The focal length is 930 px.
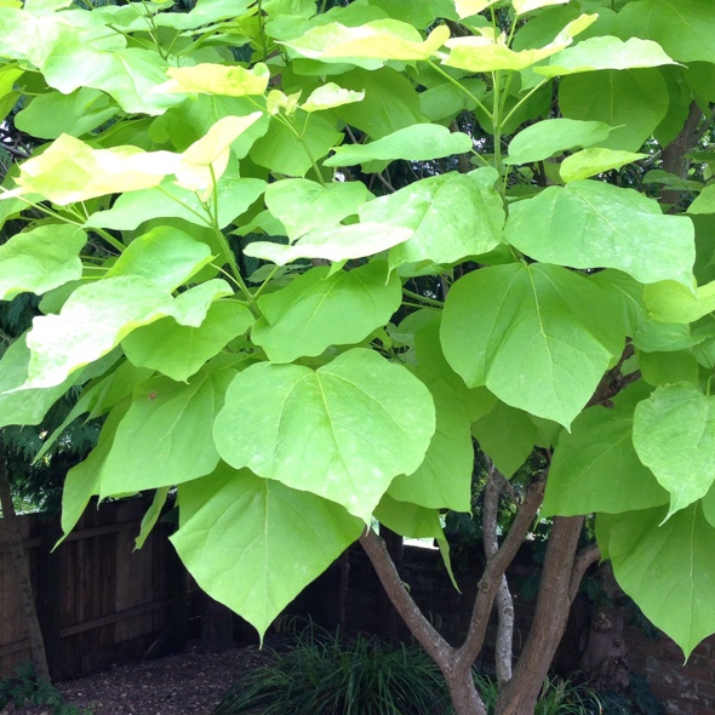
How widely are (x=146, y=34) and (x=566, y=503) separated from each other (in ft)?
3.47

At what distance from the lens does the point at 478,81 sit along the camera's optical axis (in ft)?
5.03

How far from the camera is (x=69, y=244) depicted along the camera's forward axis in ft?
3.36

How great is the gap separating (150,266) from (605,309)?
0.49 m

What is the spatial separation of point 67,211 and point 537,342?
0.55 metres

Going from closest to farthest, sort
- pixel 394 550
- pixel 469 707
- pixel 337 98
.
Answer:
pixel 337 98 → pixel 469 707 → pixel 394 550

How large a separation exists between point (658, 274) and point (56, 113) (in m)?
0.90

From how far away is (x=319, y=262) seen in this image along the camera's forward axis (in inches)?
80.1

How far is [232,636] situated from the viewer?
8.05 meters

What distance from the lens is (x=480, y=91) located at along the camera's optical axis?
1522 mm

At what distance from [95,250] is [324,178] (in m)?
3.62

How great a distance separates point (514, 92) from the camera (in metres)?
1.38

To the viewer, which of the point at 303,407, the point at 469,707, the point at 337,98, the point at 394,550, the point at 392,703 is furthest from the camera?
the point at 394,550

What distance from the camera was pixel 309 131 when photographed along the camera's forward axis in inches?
49.0

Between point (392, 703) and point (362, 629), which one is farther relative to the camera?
point (362, 629)

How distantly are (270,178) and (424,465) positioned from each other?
0.71 metres

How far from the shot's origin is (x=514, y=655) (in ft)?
22.0

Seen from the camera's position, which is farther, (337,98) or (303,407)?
(337,98)

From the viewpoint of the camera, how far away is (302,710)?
6.15 meters

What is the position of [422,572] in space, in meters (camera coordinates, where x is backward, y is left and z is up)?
(-7.26, -0.51, -1.69)

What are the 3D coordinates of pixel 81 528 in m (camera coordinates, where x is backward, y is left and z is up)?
(-7.24, 2.11, -1.32)

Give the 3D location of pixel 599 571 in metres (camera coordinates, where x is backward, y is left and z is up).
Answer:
(-6.16, -1.62, -1.44)

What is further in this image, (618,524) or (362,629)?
(362,629)
